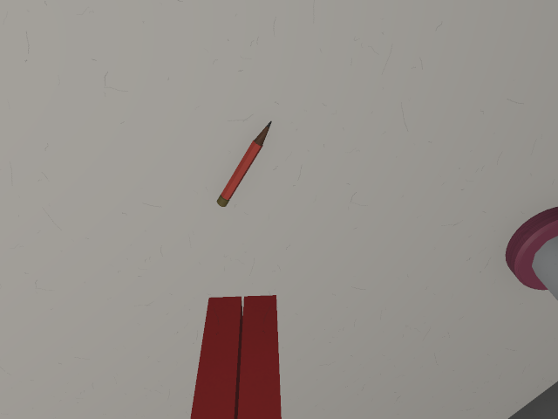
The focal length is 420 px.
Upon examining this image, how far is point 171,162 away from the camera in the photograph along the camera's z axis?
1.139 feet

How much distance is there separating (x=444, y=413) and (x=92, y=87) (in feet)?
1.858

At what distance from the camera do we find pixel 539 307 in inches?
18.28

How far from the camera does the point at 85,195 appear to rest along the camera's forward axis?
35.8cm

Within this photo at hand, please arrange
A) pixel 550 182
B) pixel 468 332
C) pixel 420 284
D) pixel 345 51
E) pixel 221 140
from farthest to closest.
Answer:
pixel 468 332, pixel 420 284, pixel 550 182, pixel 221 140, pixel 345 51

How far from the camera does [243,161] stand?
342mm

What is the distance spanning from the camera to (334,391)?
522 mm

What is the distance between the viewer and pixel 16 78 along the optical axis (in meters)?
0.305

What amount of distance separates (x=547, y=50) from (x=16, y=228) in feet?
1.503

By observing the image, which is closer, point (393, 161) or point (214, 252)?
point (393, 161)

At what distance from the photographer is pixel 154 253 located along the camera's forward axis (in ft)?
1.296

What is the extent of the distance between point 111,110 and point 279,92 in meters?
0.129

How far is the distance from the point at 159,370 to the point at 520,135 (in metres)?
0.438

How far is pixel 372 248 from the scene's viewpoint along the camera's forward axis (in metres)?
0.407

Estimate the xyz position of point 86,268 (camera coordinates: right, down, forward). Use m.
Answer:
(-0.182, 0.056, 0.400)

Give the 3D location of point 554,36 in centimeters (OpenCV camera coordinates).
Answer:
(20.4, -12.8, 31.2)

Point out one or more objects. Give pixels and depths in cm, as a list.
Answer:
- pencil [242, 168]: 34.4 cm
